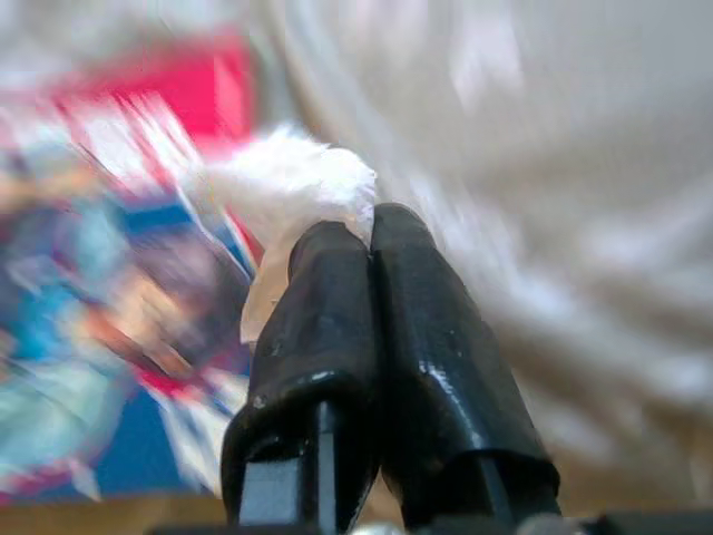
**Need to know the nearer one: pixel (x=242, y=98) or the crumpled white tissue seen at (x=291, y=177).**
The crumpled white tissue seen at (x=291, y=177)

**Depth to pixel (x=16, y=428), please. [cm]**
Approx. 14 centimeters

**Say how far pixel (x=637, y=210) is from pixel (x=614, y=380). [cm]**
Approx. 5 centimeters

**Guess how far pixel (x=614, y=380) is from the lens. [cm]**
Approx. 11 centimeters

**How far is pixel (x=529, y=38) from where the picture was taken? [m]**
Approx. 0.14 meters

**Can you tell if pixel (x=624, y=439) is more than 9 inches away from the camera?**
Nope

